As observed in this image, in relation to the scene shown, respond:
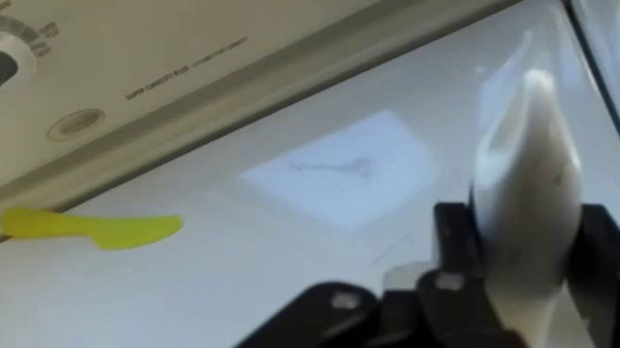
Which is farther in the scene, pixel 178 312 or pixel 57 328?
pixel 57 328

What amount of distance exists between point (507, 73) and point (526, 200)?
0.288 meters

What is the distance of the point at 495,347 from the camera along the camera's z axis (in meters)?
0.098

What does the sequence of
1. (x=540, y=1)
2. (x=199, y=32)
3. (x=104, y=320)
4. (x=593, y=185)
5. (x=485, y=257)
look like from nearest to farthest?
(x=485, y=257)
(x=593, y=185)
(x=540, y=1)
(x=199, y=32)
(x=104, y=320)

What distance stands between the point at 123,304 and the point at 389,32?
256 millimetres

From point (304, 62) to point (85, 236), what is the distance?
20.5 cm

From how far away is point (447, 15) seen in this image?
0.449 metres

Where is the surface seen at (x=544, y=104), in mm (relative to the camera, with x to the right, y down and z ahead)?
(49, -15, 146)

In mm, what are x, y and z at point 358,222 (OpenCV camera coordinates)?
(30, 30, 435)

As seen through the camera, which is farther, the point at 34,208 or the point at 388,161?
the point at 34,208

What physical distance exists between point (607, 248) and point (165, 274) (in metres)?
0.390

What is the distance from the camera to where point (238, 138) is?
0.501 metres

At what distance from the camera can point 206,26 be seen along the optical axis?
18.24 inches

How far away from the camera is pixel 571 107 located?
39.9 cm

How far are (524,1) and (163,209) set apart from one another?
0.917 ft

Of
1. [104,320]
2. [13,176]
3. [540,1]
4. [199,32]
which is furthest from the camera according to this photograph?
[13,176]

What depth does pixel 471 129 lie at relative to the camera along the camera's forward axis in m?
0.422

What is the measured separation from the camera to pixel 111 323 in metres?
0.503

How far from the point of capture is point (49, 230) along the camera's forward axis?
21.96 inches

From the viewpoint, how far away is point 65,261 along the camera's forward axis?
542 millimetres

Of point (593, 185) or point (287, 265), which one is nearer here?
point (593, 185)

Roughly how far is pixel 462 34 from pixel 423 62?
1.19 inches

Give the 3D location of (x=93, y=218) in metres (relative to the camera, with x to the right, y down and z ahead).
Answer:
(-0.156, 0.033, 0.541)
